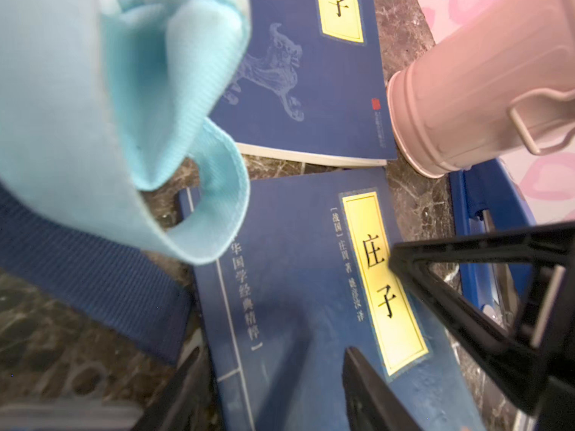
(1) What distance lies between the pink pail located at 472,88 and the tips of the gripper?
Solution: 0.187 m
